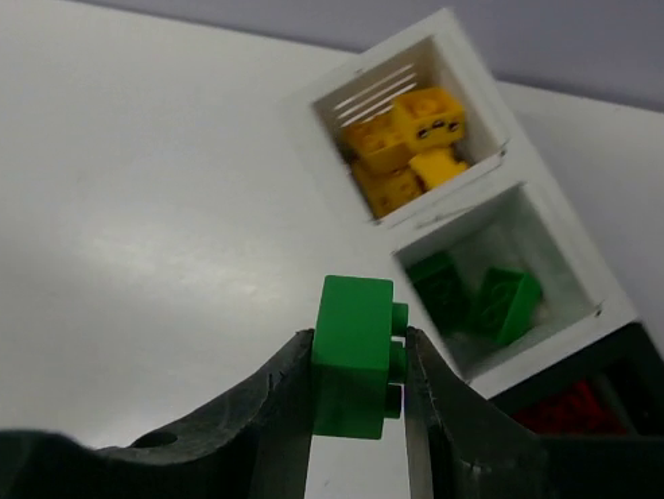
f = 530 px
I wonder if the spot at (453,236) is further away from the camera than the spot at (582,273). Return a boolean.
True
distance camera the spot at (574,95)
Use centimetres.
Maybe 39 centimeters.
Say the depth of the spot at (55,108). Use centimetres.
That's 46 centimeters.
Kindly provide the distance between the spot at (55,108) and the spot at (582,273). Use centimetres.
About 43 centimeters, straight-line.
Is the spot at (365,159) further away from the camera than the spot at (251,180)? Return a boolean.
False
